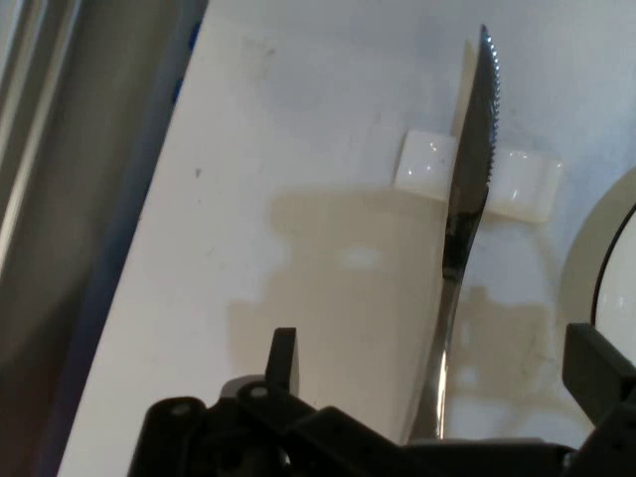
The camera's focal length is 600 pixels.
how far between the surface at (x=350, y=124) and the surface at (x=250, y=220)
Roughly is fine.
Roughly 8 cm
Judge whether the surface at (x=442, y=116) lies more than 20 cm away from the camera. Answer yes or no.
Yes
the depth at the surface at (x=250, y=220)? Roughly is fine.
Roughly 34 cm
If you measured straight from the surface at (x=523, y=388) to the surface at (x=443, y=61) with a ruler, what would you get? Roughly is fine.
Roughly 17 cm
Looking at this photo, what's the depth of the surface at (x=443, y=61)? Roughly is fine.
Roughly 30 cm
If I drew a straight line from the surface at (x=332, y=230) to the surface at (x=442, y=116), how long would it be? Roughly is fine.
Roughly 8 cm
